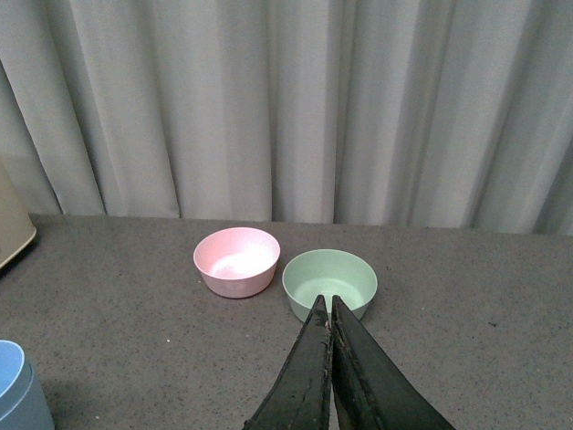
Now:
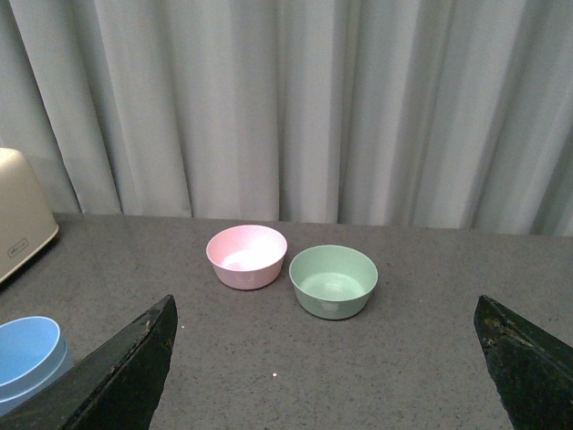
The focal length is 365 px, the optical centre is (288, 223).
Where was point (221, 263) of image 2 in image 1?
[209, 270]
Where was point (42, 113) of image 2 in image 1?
[15, 108]
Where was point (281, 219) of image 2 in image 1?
[274, 219]
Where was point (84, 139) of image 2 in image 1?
[61, 136]
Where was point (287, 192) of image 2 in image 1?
[280, 190]
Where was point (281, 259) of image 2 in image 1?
[273, 266]
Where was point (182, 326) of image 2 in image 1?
[167, 340]
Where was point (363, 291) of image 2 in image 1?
[362, 300]
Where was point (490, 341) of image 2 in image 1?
on the gripper
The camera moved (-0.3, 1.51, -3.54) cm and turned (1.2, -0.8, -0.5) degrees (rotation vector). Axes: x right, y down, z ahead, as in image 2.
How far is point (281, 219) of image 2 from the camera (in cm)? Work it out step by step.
In image 1: (274, 219)
Lens distortion: small
Corrected for the turn = (274, 219) rotated by (-1.2, 0.8, 0.5) degrees = (279, 227)
Disparity in y = 227 - 219 = 8 px, too small to triangulate
Depth: about 73.7 cm
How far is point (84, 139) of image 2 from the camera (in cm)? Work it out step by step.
In image 1: (61, 136)
Lens distortion: small
Corrected for the turn = (61, 136) rotated by (-1.2, 0.8, 0.5) degrees = (70, 143)
Disparity in x = 70 - 84 = -14 px
Pixels from centre = 70 - 288 = -218 px
Depth = (focal length * move right - pixels from centre * move ahead) / disparity = (365 * (-0.3) - (-218) * (-3.54)) / (-14) = (-109.5 - 771.72) / (-14) = -881.22 / (-14) = 62.9 cm
